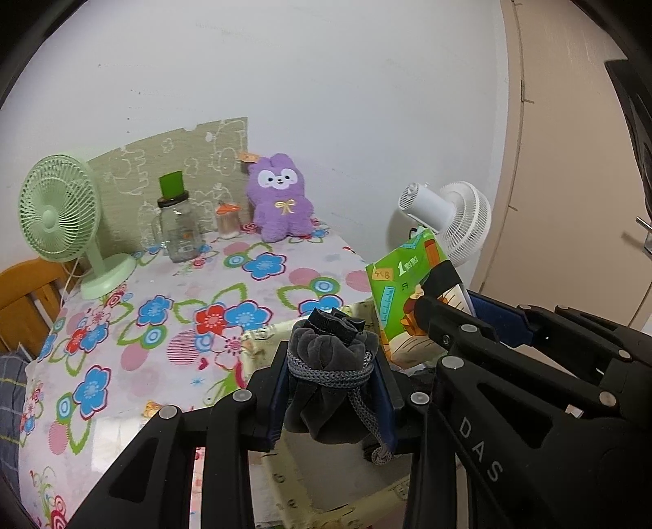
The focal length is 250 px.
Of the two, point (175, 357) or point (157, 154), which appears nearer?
point (175, 357)

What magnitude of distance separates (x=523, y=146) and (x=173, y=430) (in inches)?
48.98

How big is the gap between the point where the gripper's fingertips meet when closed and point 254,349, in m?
0.079

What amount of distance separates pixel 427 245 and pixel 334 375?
9.9cm

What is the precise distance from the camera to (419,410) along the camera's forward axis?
0.068 m

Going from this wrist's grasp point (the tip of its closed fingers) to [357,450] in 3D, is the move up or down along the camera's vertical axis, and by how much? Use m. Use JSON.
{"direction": "down", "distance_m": 0.114}

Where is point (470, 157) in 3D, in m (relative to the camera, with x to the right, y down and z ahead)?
(0.579, -0.517, 0.806)

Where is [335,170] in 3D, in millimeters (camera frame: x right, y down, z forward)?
(19, -320, 655)

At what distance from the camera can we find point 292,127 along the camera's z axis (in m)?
0.542

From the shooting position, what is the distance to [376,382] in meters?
0.088

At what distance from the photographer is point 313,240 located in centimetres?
53.9

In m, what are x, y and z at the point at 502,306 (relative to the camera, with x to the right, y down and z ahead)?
(0.088, 0.011, 0.104)

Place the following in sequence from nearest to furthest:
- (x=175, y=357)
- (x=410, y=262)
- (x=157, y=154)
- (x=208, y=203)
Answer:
(x=410, y=262) → (x=175, y=357) → (x=157, y=154) → (x=208, y=203)

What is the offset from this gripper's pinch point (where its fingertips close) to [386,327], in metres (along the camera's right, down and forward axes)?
(0.036, -0.008, 0.019)

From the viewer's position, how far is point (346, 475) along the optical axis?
168 mm

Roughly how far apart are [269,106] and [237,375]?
586 mm

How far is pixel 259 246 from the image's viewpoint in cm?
51.8

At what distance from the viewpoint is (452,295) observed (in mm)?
121

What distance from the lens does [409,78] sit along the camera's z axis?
549mm

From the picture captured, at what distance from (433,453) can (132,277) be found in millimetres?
599

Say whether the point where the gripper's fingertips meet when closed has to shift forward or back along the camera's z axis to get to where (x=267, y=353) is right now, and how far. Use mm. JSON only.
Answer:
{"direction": "forward", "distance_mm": 69}

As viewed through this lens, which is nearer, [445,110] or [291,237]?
[291,237]

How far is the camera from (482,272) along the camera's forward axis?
1.129 metres

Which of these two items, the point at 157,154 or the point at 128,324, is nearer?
the point at 128,324

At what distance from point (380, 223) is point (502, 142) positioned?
742mm

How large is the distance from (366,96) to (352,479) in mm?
799

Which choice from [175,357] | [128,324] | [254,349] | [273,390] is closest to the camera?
[273,390]
